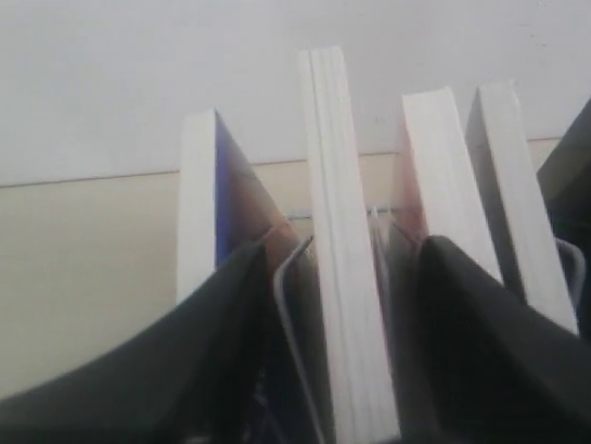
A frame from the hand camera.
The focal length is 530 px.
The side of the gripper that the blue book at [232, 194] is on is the left.
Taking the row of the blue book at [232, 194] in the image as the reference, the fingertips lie below it.
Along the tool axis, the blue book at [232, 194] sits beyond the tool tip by 6.8 cm.
